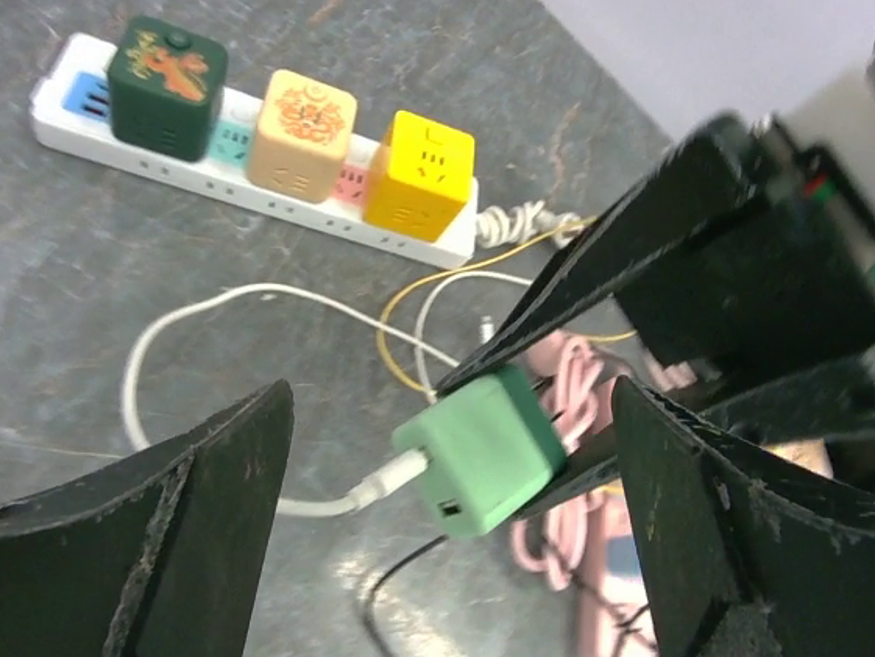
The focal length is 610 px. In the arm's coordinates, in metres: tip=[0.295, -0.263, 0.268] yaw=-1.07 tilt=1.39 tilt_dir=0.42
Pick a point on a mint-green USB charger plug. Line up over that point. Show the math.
Mint-green USB charger plug: pixel (492, 448)
Where the gripper would land: (392, 438)
Error right in the picture: about 0.029 m
Error up in the picture: about -0.002 m
Picture right, in the arm's axes = (cos(yaw), sin(yaw)) = (cos(-1.07), sin(-1.07)) = (0.480, -0.877)
Picture up, in the arm's axes = (-sin(yaw), cos(yaw)) = (0.877, 0.480)
Move = error right * picture right + error up * picture up = 0.029 * (0.480, -0.877) + (-0.002) * (0.877, 0.480) = (0.012, -0.026) m
Goal = tip + move = (0.295, -0.263) + (0.012, -0.026) = (0.307, -0.289) m
Length of the move = sqrt(0.012^2 + (-0.026)^2) = 0.029 m
Lined up before the move (within 0.02 m)? 0.029 >= 0.02, so no
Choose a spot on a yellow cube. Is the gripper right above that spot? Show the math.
Yellow cube: pixel (420, 184)
Where the gripper would land: (392, 438)
Error right in the picture: about 0.047 m
Error up in the picture: about 0.206 m
Picture right, in the arm's axes = (cos(yaw), sin(yaw)) = (cos(-1.07), sin(-1.07)) = (0.480, -0.877)
Picture up, in the arm's axes = (-sin(yaw), cos(yaw)) = (0.877, 0.480)
Move = error right * picture right + error up * picture up = 0.047 * (0.480, -0.877) + 0.206 * (0.877, 0.480) = (0.203, 0.058) m
Goal = tip + move = (0.295, -0.263) + (0.203, 0.058) = (0.498, -0.205) m
Length of the move = sqrt(0.203^2 + 0.058^2) = 0.211 m
Lined up (within 0.02 m)? 0.211 >= 0.02, so no
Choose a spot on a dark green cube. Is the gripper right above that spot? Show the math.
Dark green cube: pixel (166, 74)
Where the gripper would land: (392, 438)
Error right in the picture: about -0.112 m
Error up in the picture: about 0.231 m
Picture right, in the arm's axes = (cos(yaw), sin(yaw)) = (cos(-1.07), sin(-1.07)) = (0.480, -0.877)
Picture up, in the arm's axes = (-sin(yaw), cos(yaw)) = (0.877, 0.480)
Move = error right * picture right + error up * picture up = -0.112 * (0.480, -0.877) + 0.231 * (0.877, 0.480) = (0.149, 0.209) m
Goal = tip + move = (0.295, -0.263) + (0.149, 0.209) = (0.444, -0.054) m
Length of the move = sqrt(0.149^2 + 0.209^2) = 0.257 m
Lined up (within 0.02 m)? 0.257 >= 0.02, so no
